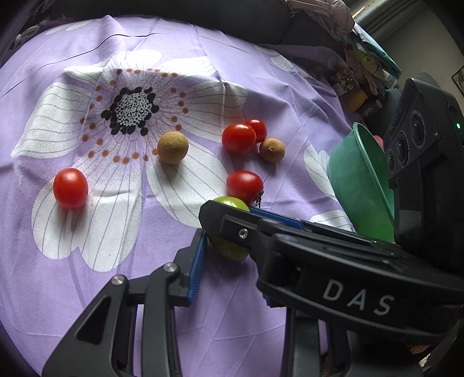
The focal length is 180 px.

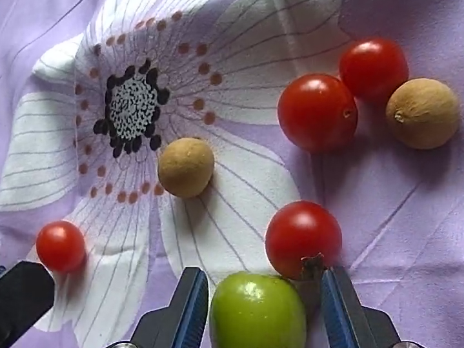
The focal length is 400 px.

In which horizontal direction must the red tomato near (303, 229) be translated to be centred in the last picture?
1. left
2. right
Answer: 1
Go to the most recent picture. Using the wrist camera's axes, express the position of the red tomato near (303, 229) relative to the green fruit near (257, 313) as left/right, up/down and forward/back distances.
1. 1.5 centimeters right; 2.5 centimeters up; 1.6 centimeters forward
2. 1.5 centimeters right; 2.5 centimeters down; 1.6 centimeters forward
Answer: 1
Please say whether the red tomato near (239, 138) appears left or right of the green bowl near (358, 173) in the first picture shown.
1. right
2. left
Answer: 2
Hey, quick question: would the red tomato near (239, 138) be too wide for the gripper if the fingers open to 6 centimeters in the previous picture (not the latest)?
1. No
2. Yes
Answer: 1
